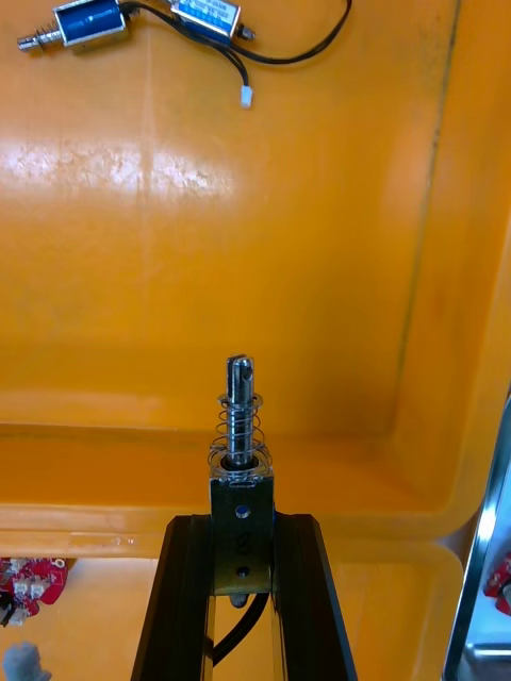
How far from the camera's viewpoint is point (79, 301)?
232 millimetres

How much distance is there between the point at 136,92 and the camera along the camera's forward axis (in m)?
0.208

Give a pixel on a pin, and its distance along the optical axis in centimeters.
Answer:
(240, 426), 9.4 centimeters

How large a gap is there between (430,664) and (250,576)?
20.3 centimetres

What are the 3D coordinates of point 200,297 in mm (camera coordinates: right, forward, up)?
(-25, 235, 18)

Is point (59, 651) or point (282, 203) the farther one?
point (59, 651)

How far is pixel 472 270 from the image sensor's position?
190 mm

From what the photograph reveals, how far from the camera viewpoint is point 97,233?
22.4 cm

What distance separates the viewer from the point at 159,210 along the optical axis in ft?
0.730

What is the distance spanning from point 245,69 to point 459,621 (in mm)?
372

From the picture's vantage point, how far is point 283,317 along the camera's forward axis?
0.240m

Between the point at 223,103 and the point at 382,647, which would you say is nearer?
the point at 223,103

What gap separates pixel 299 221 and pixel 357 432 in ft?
0.435

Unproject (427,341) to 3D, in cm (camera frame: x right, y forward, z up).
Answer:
(9.8, 22.6, -0.6)

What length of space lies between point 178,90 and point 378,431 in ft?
0.732

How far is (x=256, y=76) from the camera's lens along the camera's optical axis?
20.8 cm

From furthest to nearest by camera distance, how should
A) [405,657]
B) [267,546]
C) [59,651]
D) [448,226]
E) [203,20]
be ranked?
[59,651]
[405,657]
[448,226]
[203,20]
[267,546]

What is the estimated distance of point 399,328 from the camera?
245 millimetres
